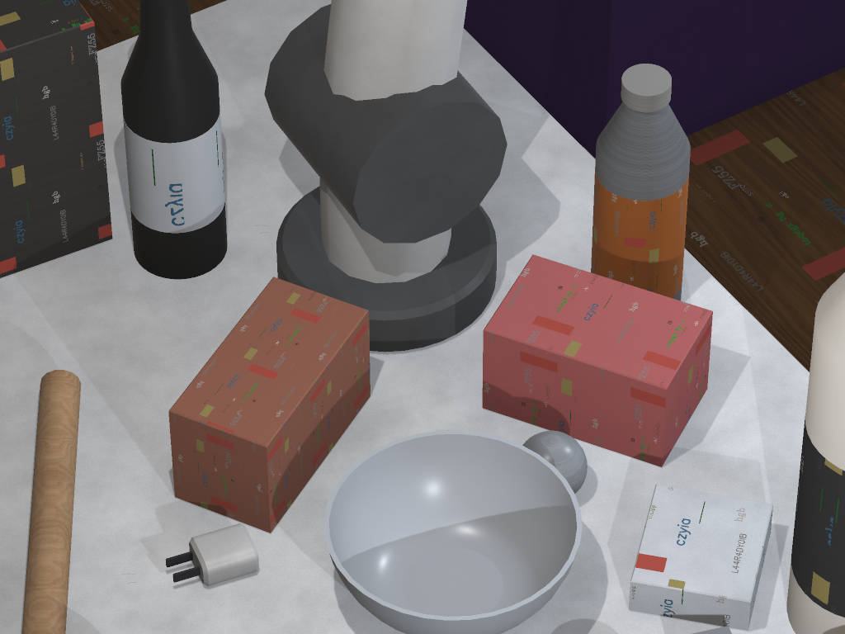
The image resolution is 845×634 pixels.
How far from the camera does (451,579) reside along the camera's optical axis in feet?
7.030

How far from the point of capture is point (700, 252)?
347.4 centimetres

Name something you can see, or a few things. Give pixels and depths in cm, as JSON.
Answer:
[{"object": "bottle", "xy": [642, 187], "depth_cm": 222.0}, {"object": "box", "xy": [271, 404], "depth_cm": 214.7}]

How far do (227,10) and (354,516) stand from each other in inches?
20.24

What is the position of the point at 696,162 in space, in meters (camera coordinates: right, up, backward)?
(0.265, 0.150, -3.566)

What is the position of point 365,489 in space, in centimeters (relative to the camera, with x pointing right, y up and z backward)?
(-3.3, -10.1, -214.5)

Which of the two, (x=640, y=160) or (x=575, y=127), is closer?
(x=640, y=160)

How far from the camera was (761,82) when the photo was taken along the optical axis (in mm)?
3601

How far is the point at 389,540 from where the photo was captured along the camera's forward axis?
7.071 feet

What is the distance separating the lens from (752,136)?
3593 mm

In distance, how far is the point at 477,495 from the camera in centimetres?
216.6

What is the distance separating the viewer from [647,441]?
7.225ft

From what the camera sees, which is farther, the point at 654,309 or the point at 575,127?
the point at 575,127

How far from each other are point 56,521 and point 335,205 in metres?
0.268

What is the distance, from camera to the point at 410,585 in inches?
84.24

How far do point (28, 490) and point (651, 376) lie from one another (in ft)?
1.242

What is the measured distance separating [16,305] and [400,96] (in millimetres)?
307

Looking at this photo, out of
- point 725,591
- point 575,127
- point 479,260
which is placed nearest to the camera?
point 725,591
